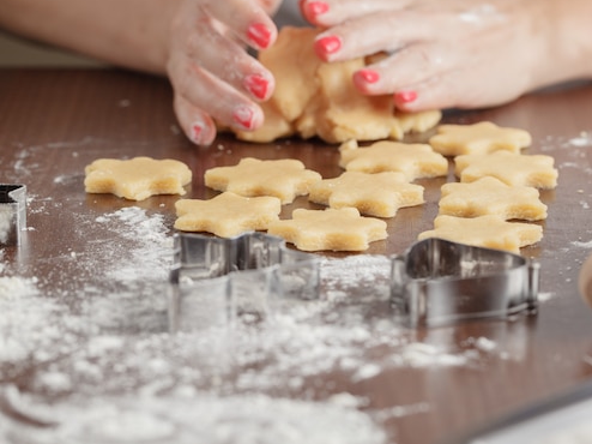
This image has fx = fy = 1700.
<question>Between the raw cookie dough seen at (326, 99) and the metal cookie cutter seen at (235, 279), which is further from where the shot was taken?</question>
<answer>My answer is the raw cookie dough.</answer>
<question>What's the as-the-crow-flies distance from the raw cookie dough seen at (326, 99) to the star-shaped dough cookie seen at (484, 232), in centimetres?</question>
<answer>It's about 20.3 centimetres.</answer>
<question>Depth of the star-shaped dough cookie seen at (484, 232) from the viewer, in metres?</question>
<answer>Roughly 0.835 metres from the viewpoint.</answer>
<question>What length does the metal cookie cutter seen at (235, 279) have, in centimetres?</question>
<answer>Somewhere around 6.9 centimetres.</answer>
